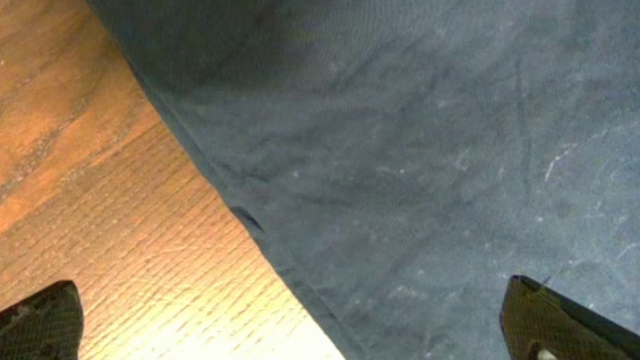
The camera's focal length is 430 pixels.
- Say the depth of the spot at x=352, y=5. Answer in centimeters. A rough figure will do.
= 20
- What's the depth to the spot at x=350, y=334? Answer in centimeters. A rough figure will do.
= 22
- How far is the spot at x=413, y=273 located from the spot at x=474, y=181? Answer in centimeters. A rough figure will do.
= 6
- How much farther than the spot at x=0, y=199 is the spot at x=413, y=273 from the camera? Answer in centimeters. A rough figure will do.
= 4
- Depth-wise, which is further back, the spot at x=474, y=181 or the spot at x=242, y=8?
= spot at x=474, y=181
